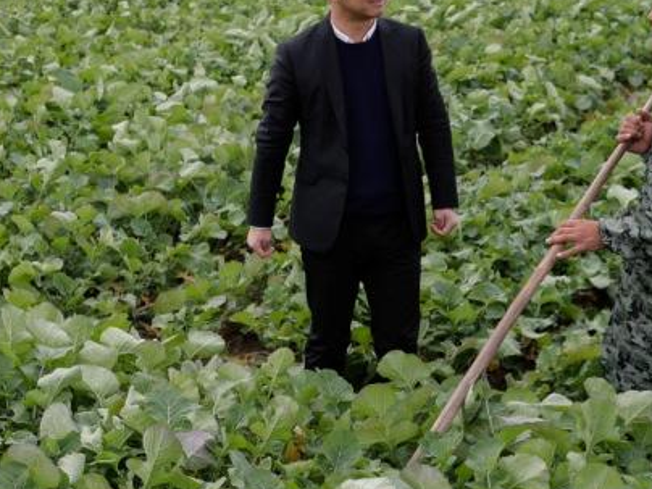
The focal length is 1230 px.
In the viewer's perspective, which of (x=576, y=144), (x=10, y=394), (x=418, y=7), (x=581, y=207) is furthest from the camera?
(x=418, y=7)

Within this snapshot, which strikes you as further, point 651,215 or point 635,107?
point 635,107

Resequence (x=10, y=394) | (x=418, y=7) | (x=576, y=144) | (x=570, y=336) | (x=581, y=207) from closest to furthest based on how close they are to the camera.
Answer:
(x=10, y=394) < (x=581, y=207) < (x=570, y=336) < (x=576, y=144) < (x=418, y=7)

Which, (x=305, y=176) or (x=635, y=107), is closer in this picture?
(x=305, y=176)

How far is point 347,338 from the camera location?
4.78 meters

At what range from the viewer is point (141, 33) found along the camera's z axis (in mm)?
11449

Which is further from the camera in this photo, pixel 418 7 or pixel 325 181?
pixel 418 7

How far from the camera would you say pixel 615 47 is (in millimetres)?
11036

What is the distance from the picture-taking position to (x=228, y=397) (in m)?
3.76

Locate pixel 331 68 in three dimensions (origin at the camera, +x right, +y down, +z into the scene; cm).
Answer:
(1, -60, 425)

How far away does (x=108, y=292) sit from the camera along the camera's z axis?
610 cm

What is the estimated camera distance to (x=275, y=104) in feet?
14.3

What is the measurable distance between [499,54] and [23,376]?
7026 mm

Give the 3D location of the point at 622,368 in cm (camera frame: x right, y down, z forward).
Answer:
(104, 44, 457)

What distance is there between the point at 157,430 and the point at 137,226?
3.33 m

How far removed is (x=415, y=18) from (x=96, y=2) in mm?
3821

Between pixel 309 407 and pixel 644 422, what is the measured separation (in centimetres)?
101

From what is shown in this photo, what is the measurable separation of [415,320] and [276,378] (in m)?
0.86

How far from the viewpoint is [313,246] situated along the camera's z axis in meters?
4.39

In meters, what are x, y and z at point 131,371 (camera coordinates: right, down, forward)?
(-0.65, 0.43, 4.07)

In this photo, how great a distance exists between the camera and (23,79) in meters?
9.79

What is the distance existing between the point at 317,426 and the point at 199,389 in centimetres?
42

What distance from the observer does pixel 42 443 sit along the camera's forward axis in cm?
333
